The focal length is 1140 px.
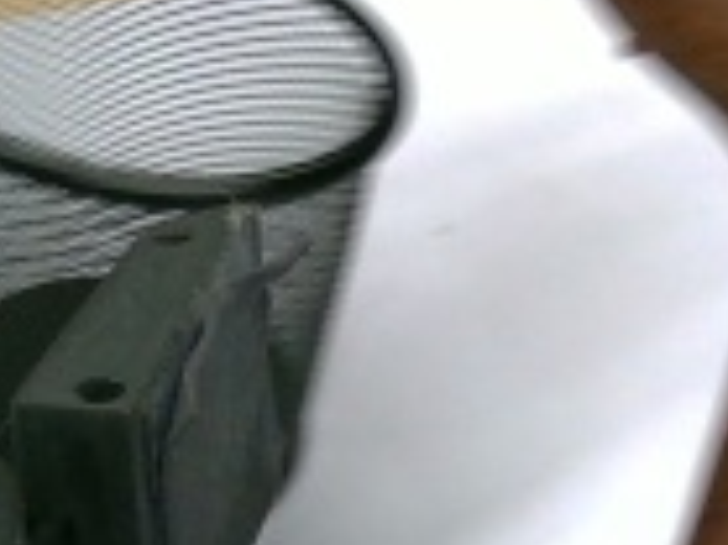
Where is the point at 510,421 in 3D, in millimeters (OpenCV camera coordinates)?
(38, 38, 287)

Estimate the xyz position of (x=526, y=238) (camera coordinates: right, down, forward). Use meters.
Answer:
(0.051, -0.010, 0.347)

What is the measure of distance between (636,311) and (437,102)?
0.112 m

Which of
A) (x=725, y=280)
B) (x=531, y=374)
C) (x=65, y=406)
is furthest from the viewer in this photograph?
(x=725, y=280)

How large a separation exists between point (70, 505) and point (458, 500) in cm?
19.7

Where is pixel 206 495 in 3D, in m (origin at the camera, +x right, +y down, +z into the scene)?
(-0.012, 0.017, 0.086)

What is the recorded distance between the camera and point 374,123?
0.195 metres

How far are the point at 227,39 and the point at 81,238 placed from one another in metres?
0.075

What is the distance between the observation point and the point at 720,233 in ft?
1.222

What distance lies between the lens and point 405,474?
26.7 centimetres

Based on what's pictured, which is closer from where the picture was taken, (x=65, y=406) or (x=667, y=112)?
(x=65, y=406)

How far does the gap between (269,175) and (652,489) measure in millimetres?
149

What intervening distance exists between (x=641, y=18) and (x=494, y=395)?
0.573 ft

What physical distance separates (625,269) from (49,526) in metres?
0.290

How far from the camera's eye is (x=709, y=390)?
0.310 metres

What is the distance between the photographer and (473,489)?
0.267m

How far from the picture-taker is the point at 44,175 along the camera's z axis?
0.173 metres

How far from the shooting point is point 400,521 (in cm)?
25.7

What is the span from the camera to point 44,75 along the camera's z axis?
0.779 ft

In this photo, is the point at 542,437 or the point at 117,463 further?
the point at 542,437

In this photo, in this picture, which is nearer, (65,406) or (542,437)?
(65,406)

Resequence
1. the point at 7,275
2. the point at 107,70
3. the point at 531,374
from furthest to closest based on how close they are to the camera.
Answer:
the point at 531,374, the point at 107,70, the point at 7,275

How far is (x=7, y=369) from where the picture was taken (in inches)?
8.09
